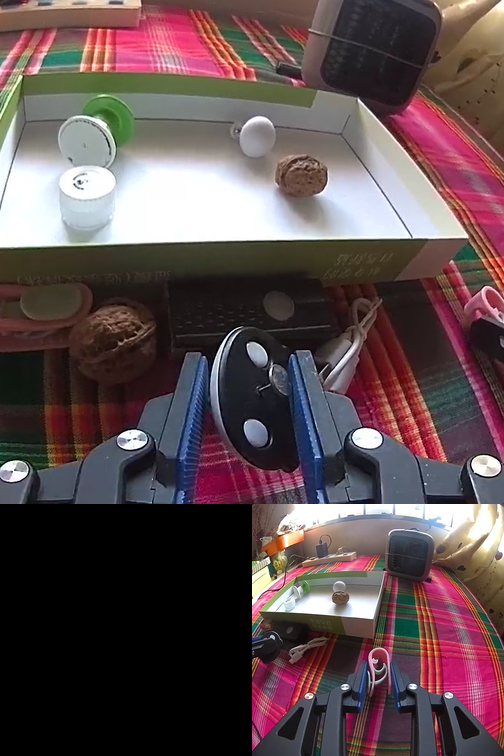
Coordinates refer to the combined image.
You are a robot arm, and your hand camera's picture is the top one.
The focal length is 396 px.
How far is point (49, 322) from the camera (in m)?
0.12
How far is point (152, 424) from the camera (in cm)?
8.4
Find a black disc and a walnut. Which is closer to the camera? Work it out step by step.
Black disc: at (253, 400), depth: about 10.6 cm
Walnut: at (301, 175), depth: about 20.9 cm
Depths: 10.6 < 20.9
Closer to the camera: black disc
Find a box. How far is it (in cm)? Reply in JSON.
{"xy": [181, 257], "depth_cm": 13.9}
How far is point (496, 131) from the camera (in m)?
0.65
